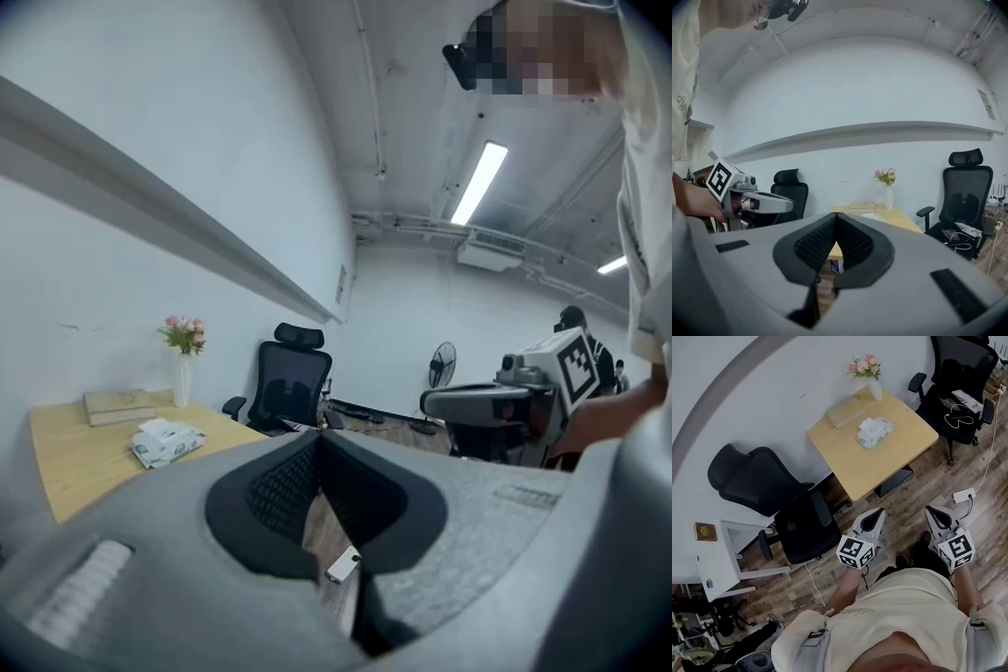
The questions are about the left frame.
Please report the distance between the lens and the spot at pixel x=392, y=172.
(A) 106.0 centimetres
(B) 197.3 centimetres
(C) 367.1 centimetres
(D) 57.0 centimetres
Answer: B
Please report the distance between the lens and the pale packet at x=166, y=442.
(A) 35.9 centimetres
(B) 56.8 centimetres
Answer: A
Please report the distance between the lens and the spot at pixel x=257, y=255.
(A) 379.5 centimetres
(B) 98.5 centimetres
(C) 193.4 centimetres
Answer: B
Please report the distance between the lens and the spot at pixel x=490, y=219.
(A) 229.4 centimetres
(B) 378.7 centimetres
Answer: A
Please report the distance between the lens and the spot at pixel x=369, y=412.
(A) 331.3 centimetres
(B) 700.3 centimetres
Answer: A
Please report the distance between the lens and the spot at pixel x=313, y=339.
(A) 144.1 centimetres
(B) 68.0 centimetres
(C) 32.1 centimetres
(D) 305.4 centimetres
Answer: A
